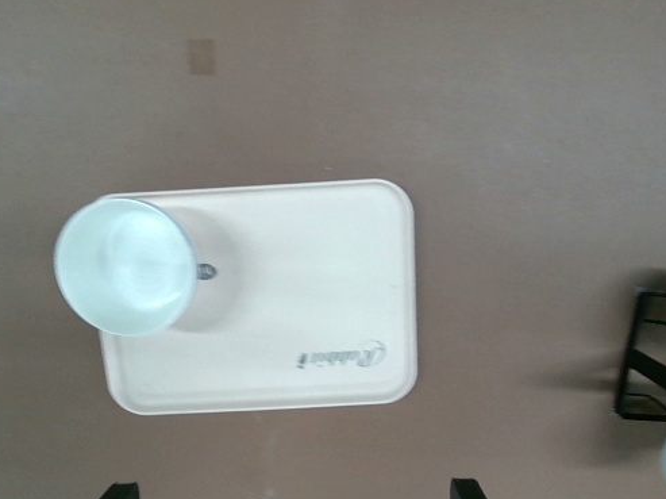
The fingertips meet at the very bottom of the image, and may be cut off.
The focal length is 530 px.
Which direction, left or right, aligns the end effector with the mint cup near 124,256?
left
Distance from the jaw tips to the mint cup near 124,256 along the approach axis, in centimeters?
33.5 cm
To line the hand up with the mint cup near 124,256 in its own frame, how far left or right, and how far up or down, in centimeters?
18.5 cm left / 6.7 cm up
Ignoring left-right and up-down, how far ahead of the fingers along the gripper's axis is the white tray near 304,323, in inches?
14.0 in
